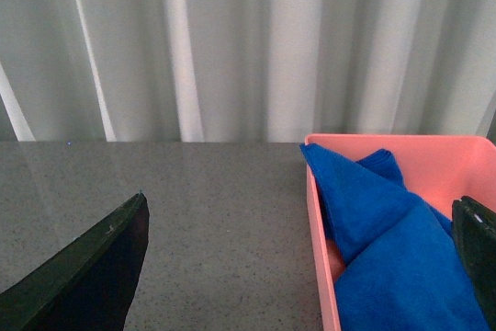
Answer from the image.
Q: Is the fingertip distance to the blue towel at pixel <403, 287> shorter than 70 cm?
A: Yes.
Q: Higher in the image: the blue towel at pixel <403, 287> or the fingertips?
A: The fingertips.
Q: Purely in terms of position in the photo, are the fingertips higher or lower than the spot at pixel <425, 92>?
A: Lower.
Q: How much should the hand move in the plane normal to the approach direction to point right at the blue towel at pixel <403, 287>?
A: 12.9 cm right and 24.9 cm down.
